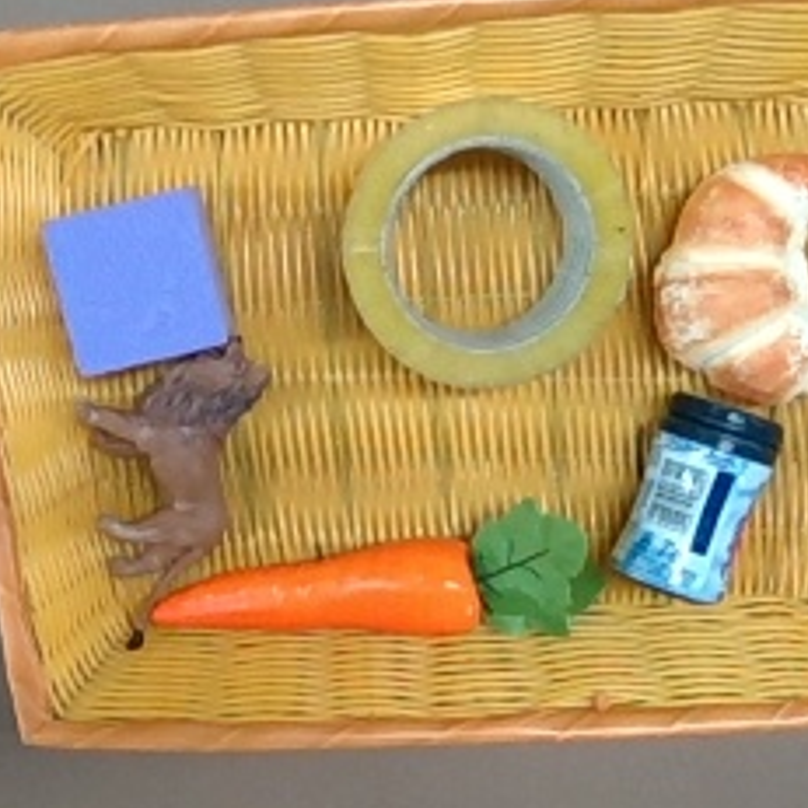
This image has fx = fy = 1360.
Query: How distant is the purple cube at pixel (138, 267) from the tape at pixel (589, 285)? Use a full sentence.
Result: Taking depth into account, the tape at pixel (589, 285) and the purple cube at pixel (138, 267) are 17.3 cm apart.
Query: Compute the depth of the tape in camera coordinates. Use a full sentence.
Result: From where the picture was taken, the tape is about 52.2 cm away.
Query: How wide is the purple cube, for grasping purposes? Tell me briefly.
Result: The purple cube has a width of 6.3 cm.
